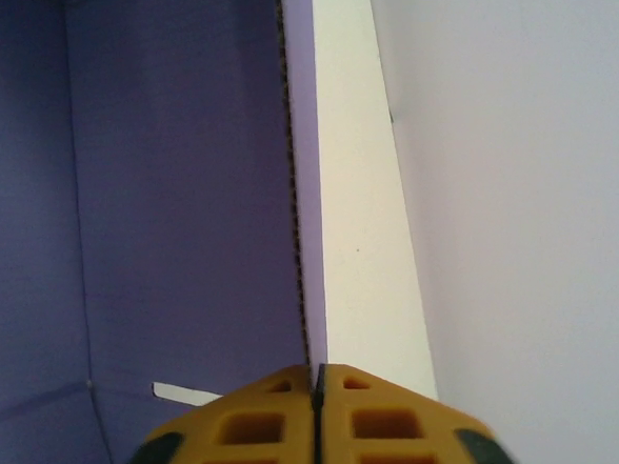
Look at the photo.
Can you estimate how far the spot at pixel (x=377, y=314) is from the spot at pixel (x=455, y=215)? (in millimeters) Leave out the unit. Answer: 155
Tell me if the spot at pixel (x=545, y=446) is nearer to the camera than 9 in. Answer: Nope.
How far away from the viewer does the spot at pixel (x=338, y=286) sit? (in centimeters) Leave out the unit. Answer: 30.8
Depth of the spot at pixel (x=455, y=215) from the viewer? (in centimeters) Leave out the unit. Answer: 44.7
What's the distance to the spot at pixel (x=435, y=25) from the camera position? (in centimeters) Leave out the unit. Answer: 39.7
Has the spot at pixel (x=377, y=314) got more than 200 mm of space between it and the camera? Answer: Yep.
